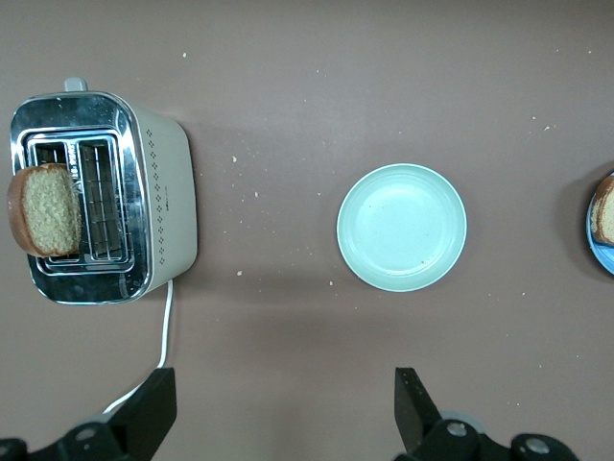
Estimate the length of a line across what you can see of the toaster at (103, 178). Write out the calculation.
Real size ≈ 24.2 cm
Opposite edges: (90, 91), (122, 301)
Size in the image = √((122 − 90)² + (301 − 91)²) = 212 px
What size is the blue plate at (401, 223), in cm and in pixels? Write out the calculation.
Real size ≈ 19.8 cm
Opposite edges: (355, 273), (447, 182)
Size in the image = √((447 − 355)² + (273 − 182)²) = 129 px
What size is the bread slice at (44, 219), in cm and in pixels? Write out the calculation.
Real size ≈ 10.0 cm
Opposite edges: (39, 166), (49, 256)
Size in the image = √((49 − 39)² + (256 − 166)²) = 91 px
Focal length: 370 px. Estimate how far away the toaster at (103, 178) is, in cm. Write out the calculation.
Distance from the camera = focal length × real size / size in the image = 370 × 24.2 / 212 = 42.2 cm
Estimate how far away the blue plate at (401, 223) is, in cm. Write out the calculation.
Distance from the camera = focal length × real size / size in the image = 370 × 19.8 / 129 = 56.8 cm
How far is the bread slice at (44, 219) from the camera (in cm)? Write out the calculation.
Distance from the camera = focal length × real size / size in the image = 370 × 10.0 / 91 = 40.7 cm
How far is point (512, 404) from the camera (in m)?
0.623
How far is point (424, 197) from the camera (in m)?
0.578
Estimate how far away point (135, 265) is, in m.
0.436
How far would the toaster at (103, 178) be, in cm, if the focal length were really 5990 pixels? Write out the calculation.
Distance from the camera = focal length × real size / size in the image = 5990 × 24.2 / 212 = 683.8 cm
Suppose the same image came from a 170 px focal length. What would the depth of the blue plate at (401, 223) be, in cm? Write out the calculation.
Distance from the camera = focal length × real size / size in the image = 170 × 19.8 / 129 = 26.1 cm
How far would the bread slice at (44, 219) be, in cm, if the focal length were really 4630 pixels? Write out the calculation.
Distance from the camera = focal length × real size / size in the image = 4630 × 10.0 / 91 = 508.8 cm
